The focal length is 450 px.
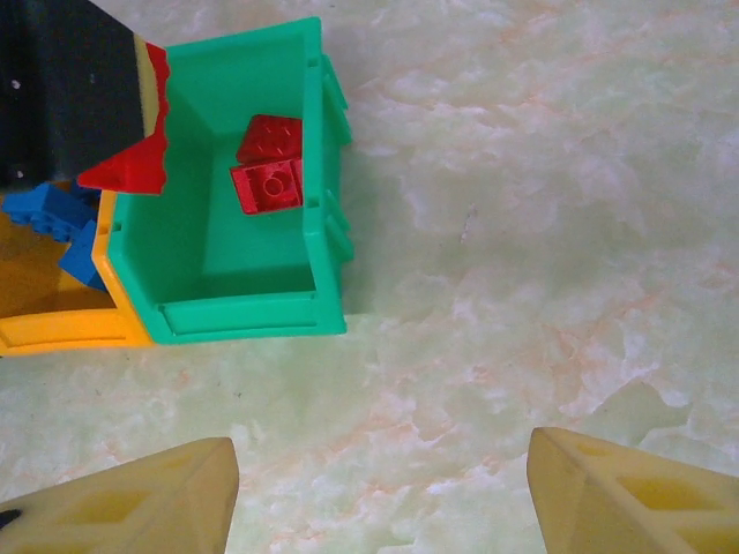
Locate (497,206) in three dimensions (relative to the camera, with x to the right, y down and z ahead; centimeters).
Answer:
(8.0, -4.6, 28.8)

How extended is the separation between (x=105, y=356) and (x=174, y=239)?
10.6 cm

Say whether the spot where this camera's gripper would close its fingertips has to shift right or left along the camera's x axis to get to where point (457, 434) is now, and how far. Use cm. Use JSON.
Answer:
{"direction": "right", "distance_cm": 4.6}

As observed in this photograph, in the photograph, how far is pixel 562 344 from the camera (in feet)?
0.84

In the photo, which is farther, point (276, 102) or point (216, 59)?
point (276, 102)

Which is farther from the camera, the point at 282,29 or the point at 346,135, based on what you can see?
the point at 346,135

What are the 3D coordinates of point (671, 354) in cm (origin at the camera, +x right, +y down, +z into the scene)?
(16.2, 4.2, 24.2)

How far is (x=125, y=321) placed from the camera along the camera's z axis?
0.27 m

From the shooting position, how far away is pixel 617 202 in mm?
272

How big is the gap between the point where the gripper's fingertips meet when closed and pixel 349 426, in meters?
0.18

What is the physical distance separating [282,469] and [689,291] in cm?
25.5

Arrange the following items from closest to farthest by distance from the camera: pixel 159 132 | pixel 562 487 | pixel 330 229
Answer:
pixel 562 487, pixel 159 132, pixel 330 229

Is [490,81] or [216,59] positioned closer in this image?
[216,59]

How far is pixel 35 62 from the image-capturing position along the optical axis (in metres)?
0.13

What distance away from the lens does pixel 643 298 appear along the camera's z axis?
253 mm

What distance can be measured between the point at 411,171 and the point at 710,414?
0.724 feet

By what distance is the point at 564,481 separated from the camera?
0.08 m

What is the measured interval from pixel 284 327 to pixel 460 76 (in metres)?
0.22

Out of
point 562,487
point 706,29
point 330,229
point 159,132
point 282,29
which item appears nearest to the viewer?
point 562,487

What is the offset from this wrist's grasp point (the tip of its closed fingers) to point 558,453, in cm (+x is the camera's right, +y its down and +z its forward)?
(3.1, -0.6, -1.5)

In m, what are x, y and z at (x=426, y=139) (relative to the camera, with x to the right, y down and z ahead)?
(0.038, -0.097, 0.313)

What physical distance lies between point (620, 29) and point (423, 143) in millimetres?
158

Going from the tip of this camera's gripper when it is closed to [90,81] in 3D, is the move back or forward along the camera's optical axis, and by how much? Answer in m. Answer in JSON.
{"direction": "forward", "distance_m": 0.047}

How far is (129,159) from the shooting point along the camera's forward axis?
7.07 inches

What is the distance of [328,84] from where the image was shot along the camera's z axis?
0.26 meters

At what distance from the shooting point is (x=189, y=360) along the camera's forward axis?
300mm

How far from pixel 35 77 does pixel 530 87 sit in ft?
0.93
